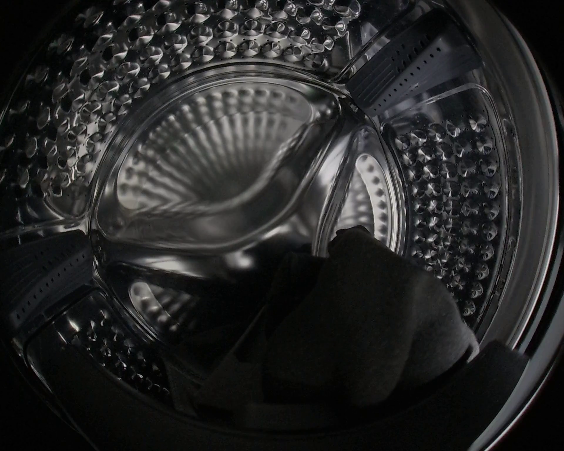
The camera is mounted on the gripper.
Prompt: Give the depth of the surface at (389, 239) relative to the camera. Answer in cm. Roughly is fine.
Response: ~27 centimetres.

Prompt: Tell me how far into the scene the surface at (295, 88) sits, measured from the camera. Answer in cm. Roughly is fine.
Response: ~17 centimetres.

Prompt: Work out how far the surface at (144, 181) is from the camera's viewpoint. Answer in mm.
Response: ~136 millimetres.

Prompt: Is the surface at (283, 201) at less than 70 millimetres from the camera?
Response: No.

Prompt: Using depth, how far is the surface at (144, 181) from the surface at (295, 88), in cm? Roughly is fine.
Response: ~23 centimetres.

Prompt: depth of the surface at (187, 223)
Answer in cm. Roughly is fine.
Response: ~14 centimetres.

